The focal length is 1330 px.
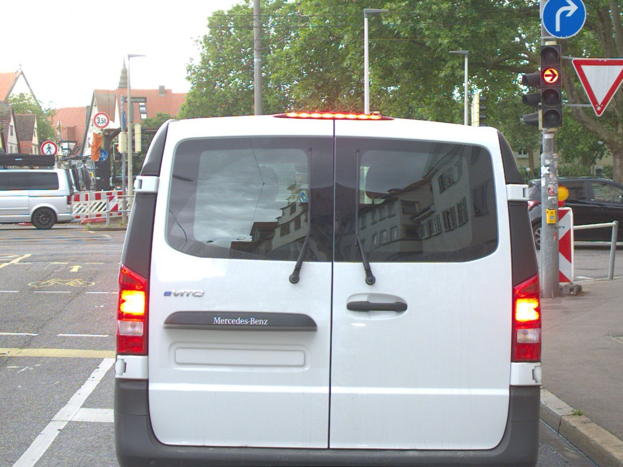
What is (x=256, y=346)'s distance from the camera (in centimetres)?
544

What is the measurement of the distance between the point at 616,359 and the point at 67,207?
31423 mm

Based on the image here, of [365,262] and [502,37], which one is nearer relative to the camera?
[365,262]

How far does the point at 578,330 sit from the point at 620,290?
5378mm

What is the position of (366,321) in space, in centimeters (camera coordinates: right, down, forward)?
(22, 35, 534)

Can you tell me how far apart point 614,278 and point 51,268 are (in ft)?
30.9

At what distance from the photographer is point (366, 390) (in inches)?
215

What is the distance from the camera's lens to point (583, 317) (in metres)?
15.4

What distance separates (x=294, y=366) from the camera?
547 cm

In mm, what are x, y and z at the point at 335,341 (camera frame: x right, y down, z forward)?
(99, 439, 5466)

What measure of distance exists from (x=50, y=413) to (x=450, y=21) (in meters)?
33.9

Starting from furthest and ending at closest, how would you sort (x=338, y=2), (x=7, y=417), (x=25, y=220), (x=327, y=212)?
(x=338, y=2)
(x=25, y=220)
(x=7, y=417)
(x=327, y=212)

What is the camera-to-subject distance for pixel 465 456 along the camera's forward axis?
5.49m

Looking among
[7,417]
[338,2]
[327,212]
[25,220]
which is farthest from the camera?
[338,2]

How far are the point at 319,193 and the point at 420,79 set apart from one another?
49.3 meters

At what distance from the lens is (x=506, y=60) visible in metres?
48.8

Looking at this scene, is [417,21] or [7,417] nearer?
[7,417]

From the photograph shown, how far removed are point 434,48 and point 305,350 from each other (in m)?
45.1

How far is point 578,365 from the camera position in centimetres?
1118

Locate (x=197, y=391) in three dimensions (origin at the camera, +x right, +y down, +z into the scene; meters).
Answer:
(-0.47, 0.64, 5.45)

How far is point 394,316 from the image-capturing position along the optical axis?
5.44m

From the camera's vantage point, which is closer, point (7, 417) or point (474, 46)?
point (7, 417)

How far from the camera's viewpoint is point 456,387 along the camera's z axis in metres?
5.45
